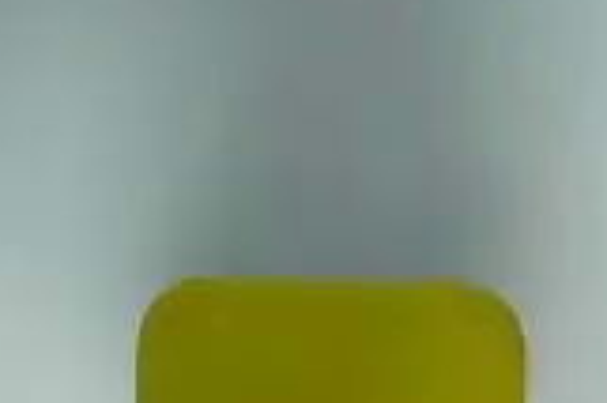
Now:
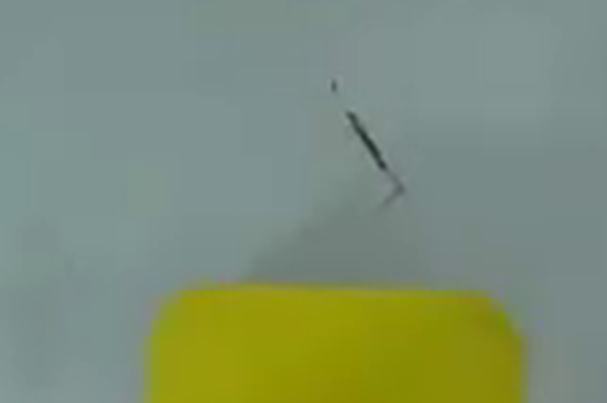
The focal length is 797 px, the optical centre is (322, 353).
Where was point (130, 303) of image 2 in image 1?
out of view
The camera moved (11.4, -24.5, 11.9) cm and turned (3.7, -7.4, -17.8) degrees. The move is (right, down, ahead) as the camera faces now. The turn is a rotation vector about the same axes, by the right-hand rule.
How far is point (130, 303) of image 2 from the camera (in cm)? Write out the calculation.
Match in image 1: out of view, so can't triangulate
Estimated depth ≈ 13.1 cm
